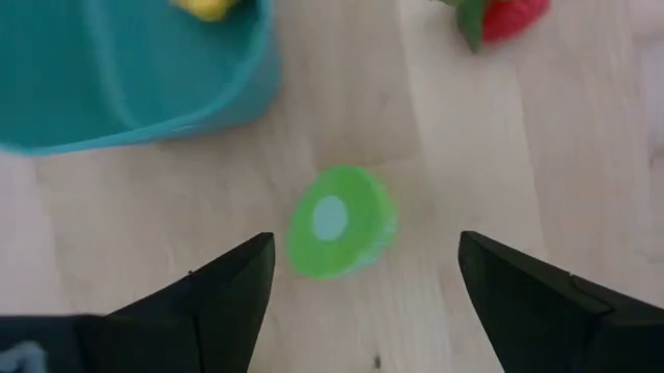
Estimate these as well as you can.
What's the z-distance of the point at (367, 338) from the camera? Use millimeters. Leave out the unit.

156

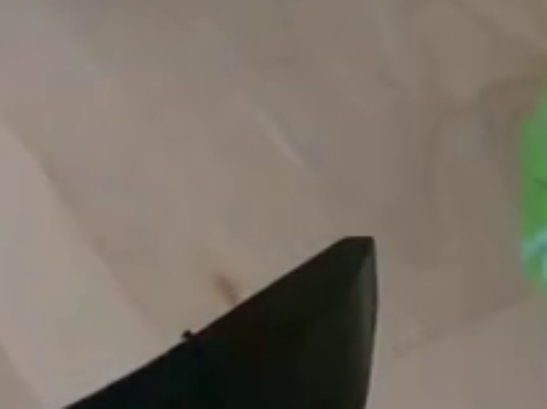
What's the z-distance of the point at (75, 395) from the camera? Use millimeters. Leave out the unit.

244

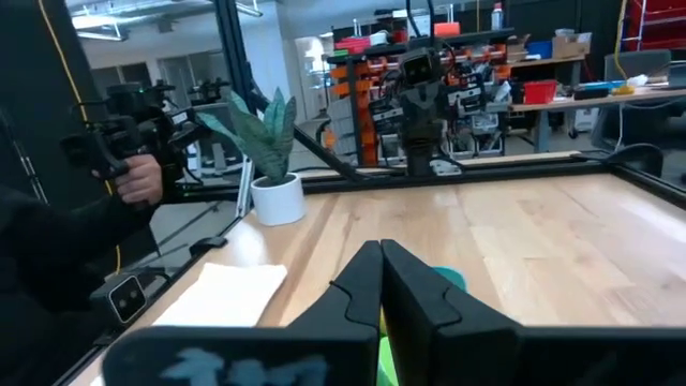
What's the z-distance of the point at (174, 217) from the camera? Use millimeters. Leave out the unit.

3071

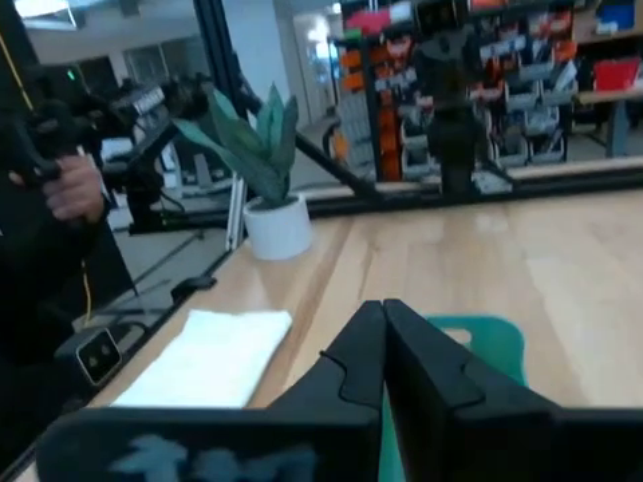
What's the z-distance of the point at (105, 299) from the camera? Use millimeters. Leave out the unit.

2377

